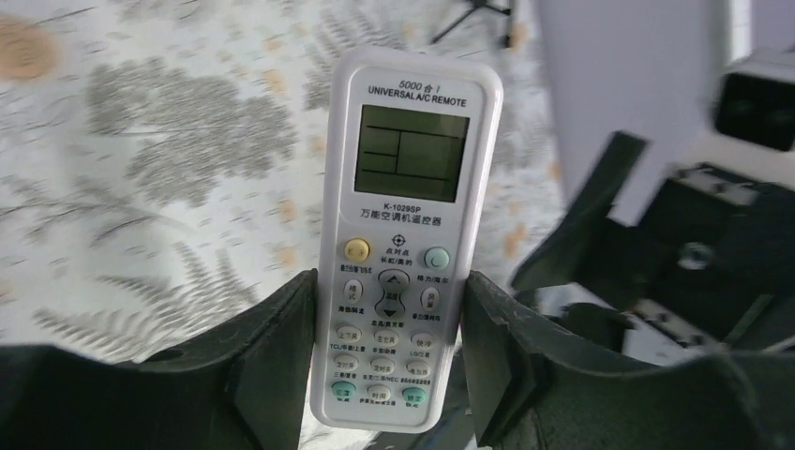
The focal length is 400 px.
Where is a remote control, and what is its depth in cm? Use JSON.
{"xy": [408, 187], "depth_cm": 11.7}
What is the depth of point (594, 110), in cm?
68.7
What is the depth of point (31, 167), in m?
0.20
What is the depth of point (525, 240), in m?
0.63
